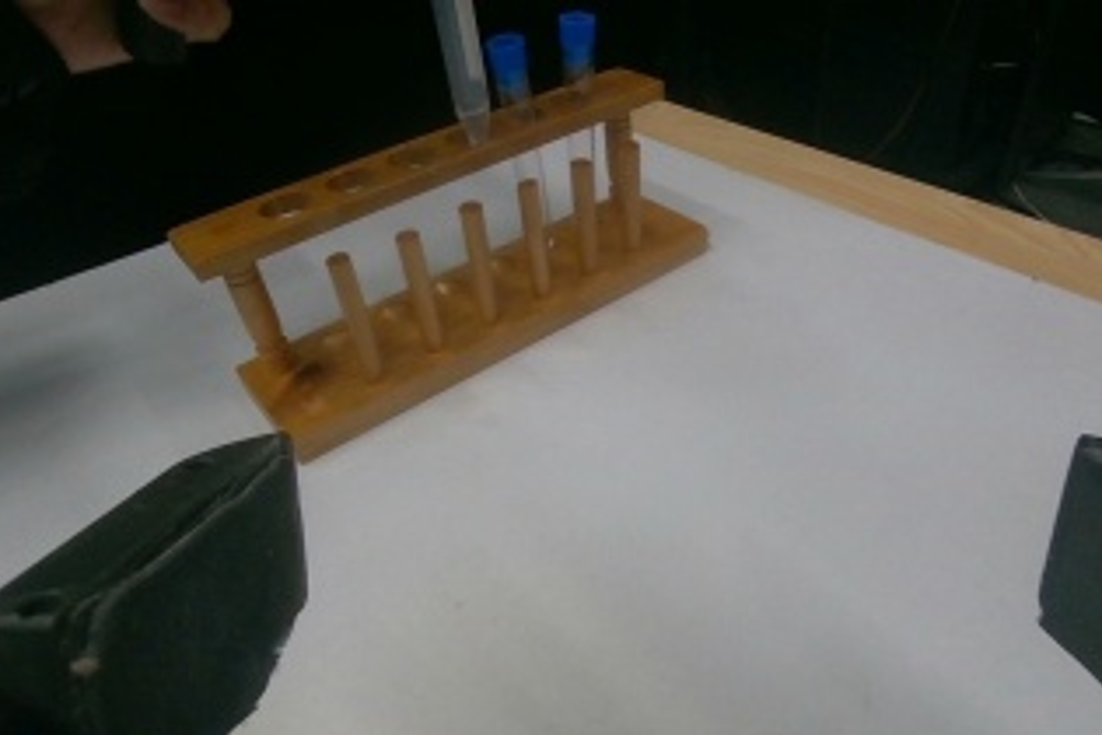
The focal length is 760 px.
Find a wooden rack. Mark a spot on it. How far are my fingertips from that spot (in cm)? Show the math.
Where the fingertips would meet: at (653, 463), depth ≈ 11.2 cm
Wooden rack: at (334, 379), depth ≈ 33.5 cm
Ahead = object depth - fingertip depth = 33.5 - 11.2 = 22.3 cm
Right of the fingertips ≈ -12.3 cm
Down from the fingertips ≈ -2.4 cm
Total distance = √(ahead² + right² + down²) = √(22.3² + (-12.3)² + (-2.4)²) = 25.6 cm
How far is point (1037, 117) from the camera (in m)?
1.54
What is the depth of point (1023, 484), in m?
0.28
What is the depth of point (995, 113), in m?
1.49
